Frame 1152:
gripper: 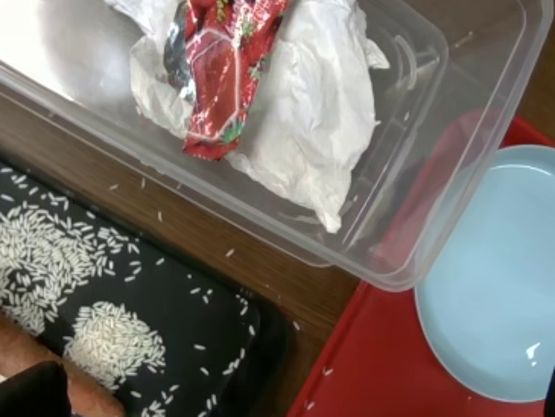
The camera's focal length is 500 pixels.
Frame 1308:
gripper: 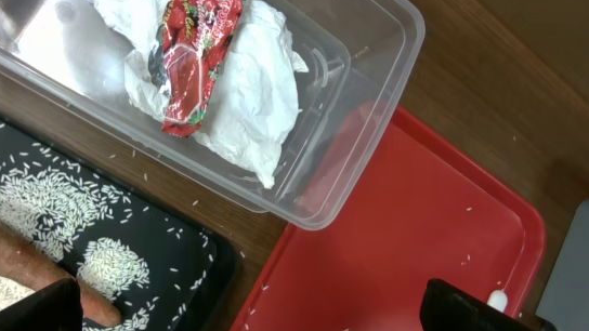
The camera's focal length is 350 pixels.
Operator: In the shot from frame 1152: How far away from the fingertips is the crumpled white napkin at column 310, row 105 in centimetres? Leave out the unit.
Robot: 22.9
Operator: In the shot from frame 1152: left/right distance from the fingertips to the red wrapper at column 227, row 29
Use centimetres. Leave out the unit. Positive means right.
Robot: -4.7
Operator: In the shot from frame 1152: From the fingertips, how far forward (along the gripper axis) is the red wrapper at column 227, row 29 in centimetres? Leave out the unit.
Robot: 22.3
